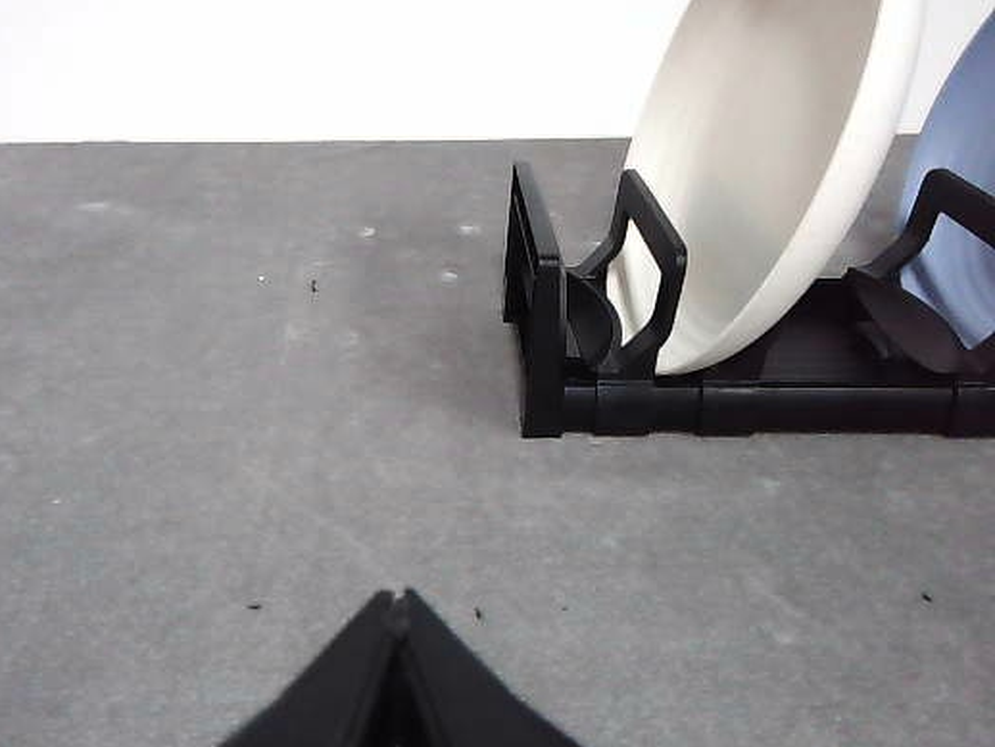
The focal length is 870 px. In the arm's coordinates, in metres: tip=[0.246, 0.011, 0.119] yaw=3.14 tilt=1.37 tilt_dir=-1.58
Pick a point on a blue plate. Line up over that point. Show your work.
Blue plate: at (949, 277)
Spot straight below the gripper: below the picture
Error right in the picture ≈ 0.259 m
Error up in the picture ≈ 0.297 m
Picture right, in the arm's axes = (cos(yaw), sin(yaw)) = (cos(3.14), sin(3.14)) = (-1.000, 0.002)
Picture up, in the arm's axes = (-sin(yaw), cos(yaw)) = (-0.002, -1.000)
Move = error right · picture right + error up · picture up = 0.259 · (-1.000, 0.002) + 0.297 · (-0.002, -1.000) = (-0.260, -0.296) m
Target = tip + move = (0.246, 0.011) + (-0.260, -0.296) = (-0.014, -0.285) m
Length of the move = √((-0.260)² + (-0.296)²) = 0.394 m
Lined up before moving (within 0.02 m)? 0.394 ≥ 0.02, so no
